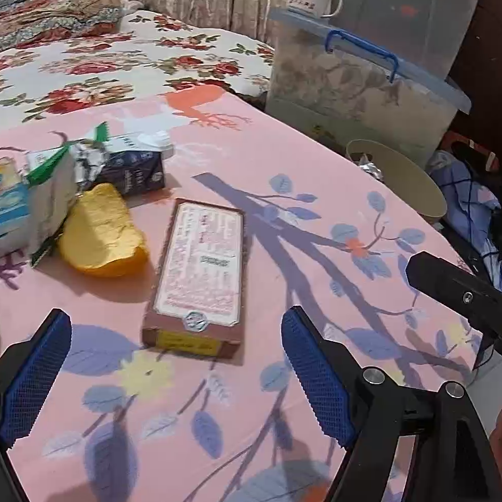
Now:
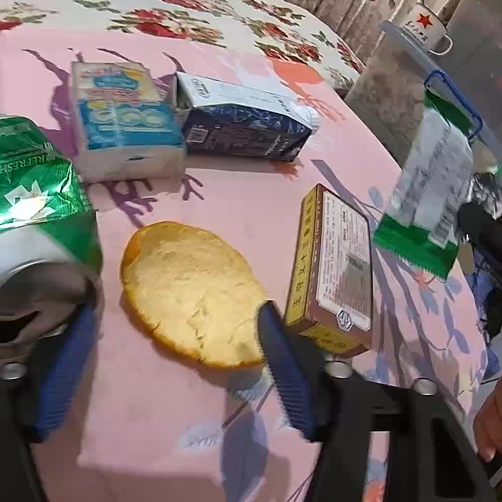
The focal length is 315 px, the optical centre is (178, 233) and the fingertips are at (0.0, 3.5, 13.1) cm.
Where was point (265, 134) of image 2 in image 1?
[110, 176]
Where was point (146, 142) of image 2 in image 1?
[5, 220]
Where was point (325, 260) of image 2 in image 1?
[170, 269]
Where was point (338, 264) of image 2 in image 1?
[189, 268]
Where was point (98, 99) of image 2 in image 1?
out of view
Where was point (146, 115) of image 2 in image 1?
[6, 199]
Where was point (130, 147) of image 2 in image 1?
out of view
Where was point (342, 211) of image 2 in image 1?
[203, 216]
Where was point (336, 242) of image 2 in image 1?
[188, 247]
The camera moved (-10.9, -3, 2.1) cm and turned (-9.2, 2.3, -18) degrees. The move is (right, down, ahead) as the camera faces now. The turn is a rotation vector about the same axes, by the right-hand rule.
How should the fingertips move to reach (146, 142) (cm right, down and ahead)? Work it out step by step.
Same point in image 1: (5, 220)
Lens distortion: too large to triangulate
Depth: about 17.4 cm
Right of the camera: about -1.8 cm
Down from the camera: about -5.2 cm
From the fingertips = (right, down, depth) - fingertips = (-1.8, -5.2, 17.4) - (0.0, 3.5, 13.1) = (-1.8, -8.7, 4.3) cm
Between the fingers? no
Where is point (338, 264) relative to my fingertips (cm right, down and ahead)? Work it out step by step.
Same point in image 1: (189, 268)
Lens distortion: too large to triangulate
Depth: about 18.7 cm
Right of the camera: about 10.5 cm
Down from the camera: about 2.0 cm
From the fingertips = (right, down, depth) - fingertips = (10.5, 2.0, 18.7) - (0.0, 3.5, 13.1) = (10.5, -1.5, 5.6) cm
Between the fingers? no
